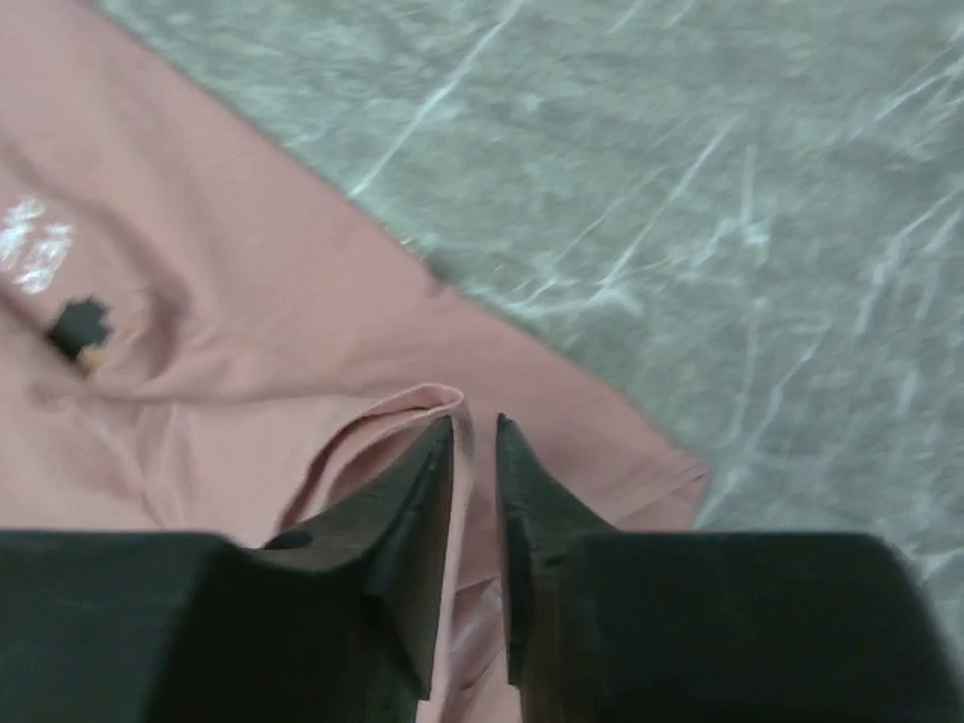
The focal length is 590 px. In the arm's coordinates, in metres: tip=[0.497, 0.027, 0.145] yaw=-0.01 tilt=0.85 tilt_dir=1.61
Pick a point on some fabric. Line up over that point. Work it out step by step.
Fabric: at (282, 350)
Where the gripper would land: (501, 392)
Offset right in the image ≈ -0.103 m
Offset up in the image ≈ 0.020 m
Image right, in the arm's axes = (cos(yaw), sin(yaw)) = (cos(-0.01), sin(-0.01)) = (1.000, -0.010)
Image up, in the arm's axes = (-sin(yaw), cos(yaw)) = (0.010, 1.000)
Move = offset right × image right + offset up × image up = -0.103 × (1.000, -0.010) + 0.020 × (0.010, 1.000) = (-0.103, 0.021) m
Goal = tip + move = (0.497, 0.027) + (-0.103, 0.021) = (0.394, 0.048) m
Length of the move = √((-0.103)² + 0.021²) = 0.105 m
Lined up already (within 0.02 m)? 0.105 ≥ 0.02, so no
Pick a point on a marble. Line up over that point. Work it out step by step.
Marble: at (708, 195)
Where the gripper would land: (501, 392)
Offset right in the image ≈ 0.095 m
Offset up in the image ≈ 0.091 m
Image right, in the arm's axes = (cos(yaw), sin(yaw)) = (cos(-0.01), sin(-0.01)) = (1.000, -0.010)
Image up, in the arm's axes = (-sin(yaw), cos(yaw)) = (0.010, 1.000)
Move = offset right × image right + offset up × image up = 0.095 × (1.000, -0.010) + 0.091 × (0.010, 1.000) = (0.096, 0.090) m
Goal = tip + move = (0.497, 0.027) + (0.096, 0.090) = (0.593, 0.117) m
Length of the move = √(0.096² + 0.090²) = 0.132 m
Lined up already (within 0.02 m)? 0.132 ≥ 0.02, so no
